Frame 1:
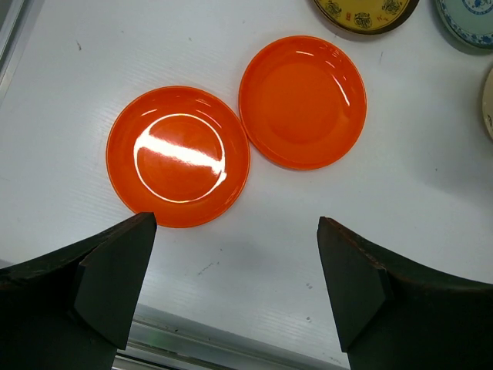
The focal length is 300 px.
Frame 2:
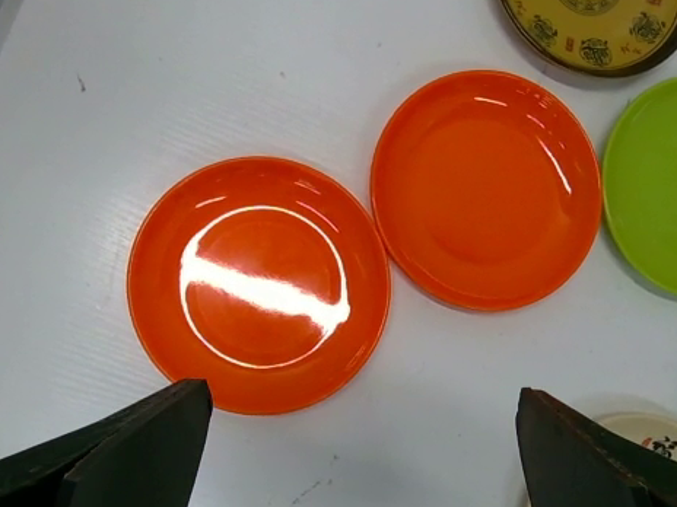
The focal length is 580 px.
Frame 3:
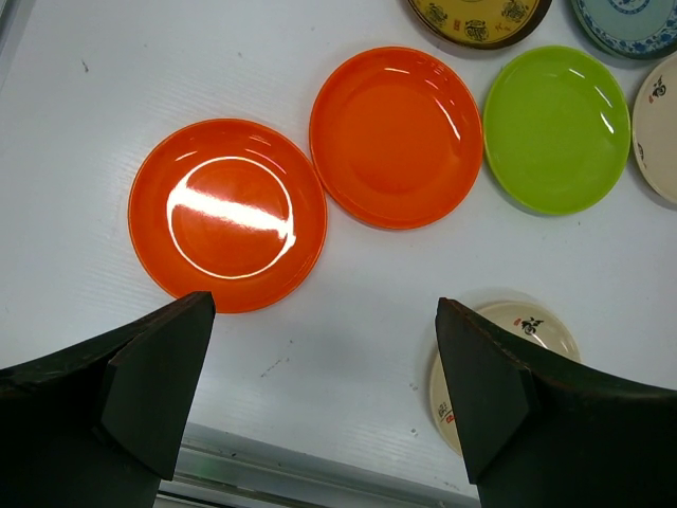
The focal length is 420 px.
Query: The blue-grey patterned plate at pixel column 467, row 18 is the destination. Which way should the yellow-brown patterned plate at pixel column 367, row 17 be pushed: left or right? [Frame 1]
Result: right
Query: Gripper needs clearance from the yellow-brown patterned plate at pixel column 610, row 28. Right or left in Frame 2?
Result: left
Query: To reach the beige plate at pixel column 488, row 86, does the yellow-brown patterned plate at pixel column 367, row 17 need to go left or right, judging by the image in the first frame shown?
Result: right
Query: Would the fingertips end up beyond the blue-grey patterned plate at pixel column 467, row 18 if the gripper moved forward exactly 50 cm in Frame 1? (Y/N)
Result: Y.
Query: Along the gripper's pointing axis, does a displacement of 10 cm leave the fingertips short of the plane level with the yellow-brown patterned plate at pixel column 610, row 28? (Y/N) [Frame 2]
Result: Y.
